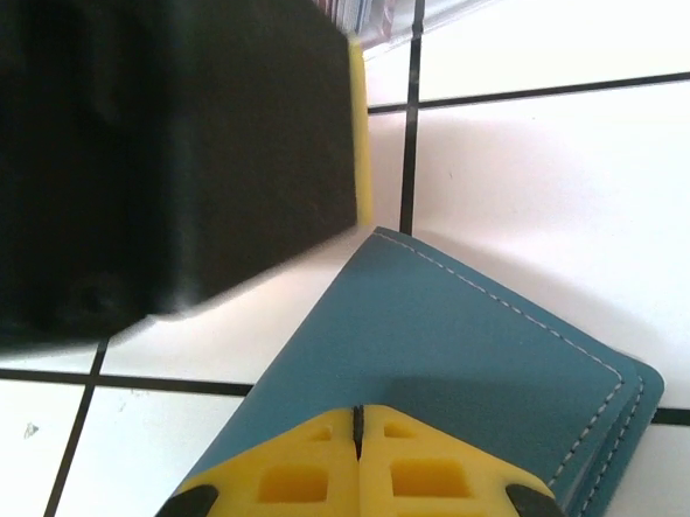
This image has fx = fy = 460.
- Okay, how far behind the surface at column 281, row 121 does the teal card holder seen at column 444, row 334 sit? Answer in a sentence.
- Behind the surface at column 281, row 121, at a greater camera distance, sits the teal card holder seen at column 444, row 334, by 43mm.
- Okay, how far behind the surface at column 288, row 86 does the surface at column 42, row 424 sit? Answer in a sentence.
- Behind the surface at column 288, row 86, at a greater camera distance, sits the surface at column 42, row 424, by 76mm.
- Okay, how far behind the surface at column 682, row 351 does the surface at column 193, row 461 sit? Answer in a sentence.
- Behind the surface at column 682, row 351, at a greater camera distance, sits the surface at column 193, row 461, by 21mm.
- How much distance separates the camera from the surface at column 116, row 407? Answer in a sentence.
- Relative to the camera, the surface at column 116, row 407 sits at a depth of 142mm.
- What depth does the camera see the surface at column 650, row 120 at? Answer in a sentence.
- The distance from the camera to the surface at column 650, row 120 is 135mm.
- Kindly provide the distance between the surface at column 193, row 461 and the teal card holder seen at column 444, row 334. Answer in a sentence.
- The direct distance between the surface at column 193, row 461 and the teal card holder seen at column 444, row 334 works out to 78mm.
